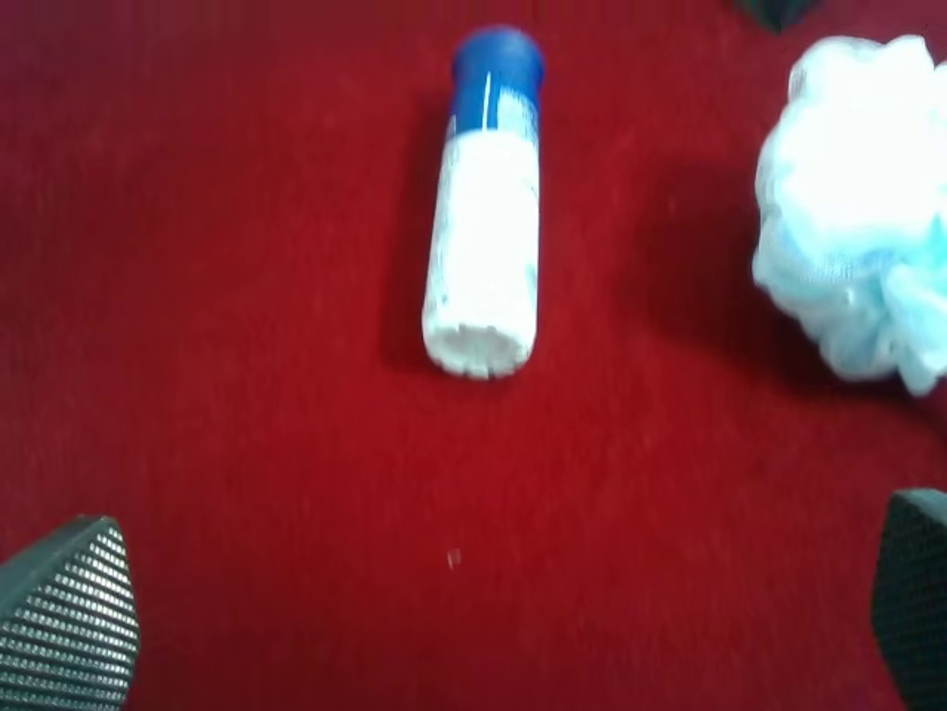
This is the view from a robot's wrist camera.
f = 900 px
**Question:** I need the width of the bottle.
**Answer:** From the image, the width of the bottle is estimated at 4.8 cm.

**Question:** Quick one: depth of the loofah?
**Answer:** The loofah is at a depth of 35.2 cm.

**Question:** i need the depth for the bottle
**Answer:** The bottle sits 39.9 cm from the camera.

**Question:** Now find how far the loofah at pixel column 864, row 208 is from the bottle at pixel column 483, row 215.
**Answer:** The actual distance between the bottle and the loofah is close to 15.5 cm.

